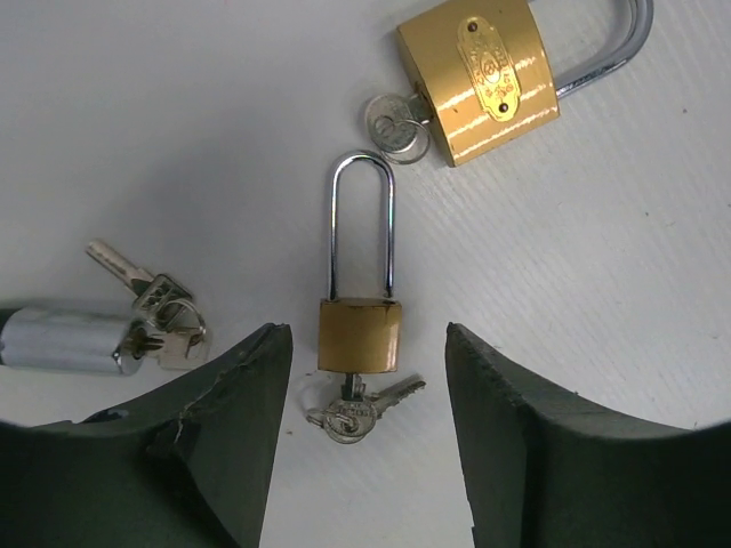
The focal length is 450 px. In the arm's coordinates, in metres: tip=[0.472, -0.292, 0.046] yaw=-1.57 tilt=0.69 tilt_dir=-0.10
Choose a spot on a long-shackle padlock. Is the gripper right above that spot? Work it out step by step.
Long-shackle padlock: at (359, 328)
Spot straight below the gripper: (364, 323)
Error right in the picture ≈ -0.001 m
Error up in the picture ≈ -0.002 m
Picture right, in the arm's axes = (cos(yaw), sin(yaw)) = (cos(-1.57), sin(-1.57)) = (0.001, -1.000)
Picture up, in the arm's axes = (-sin(yaw), cos(yaw)) = (1.000, 0.001)
Move = error right * picture right + error up * picture up = -0.001 * (0.001, -1.000) + (-0.002) * (1.000, 0.001) = (-0.002, 0.001) m
Goal = tip + move = (0.472, -0.292) + (-0.002, 0.001) = (0.470, -0.291) m
Distance to move = sqrt((-0.002)^2 + 0.001^2) = 0.002 m
Lined up (within 0.02 m)? 0.002 < 0.02, so yes
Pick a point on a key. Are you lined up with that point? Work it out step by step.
Key: at (158, 290)
Spot straight below the gripper: (364, 323)
Error right in the picture ≈ -0.074 m
Error up in the picture ≈ 0.011 m
Picture right, in the arm's axes = (cos(yaw), sin(yaw)) = (cos(-1.57), sin(-1.57)) = (0.001, -1.000)
Picture up, in the arm's axes = (-sin(yaw), cos(yaw)) = (1.000, 0.001)
Move = error right * picture right + error up * picture up = -0.074 * (0.001, -1.000) + 0.011 * (1.000, 0.001) = (0.011, 0.074) m
Goal = tip + move = (0.472, -0.292) + (0.011, 0.074) = (0.483, -0.218) m
Distance to move = sqrt(0.011^2 + 0.074^2) = 0.075 m
Lined up (within 0.02 m)? 0.075 >= 0.02, so no
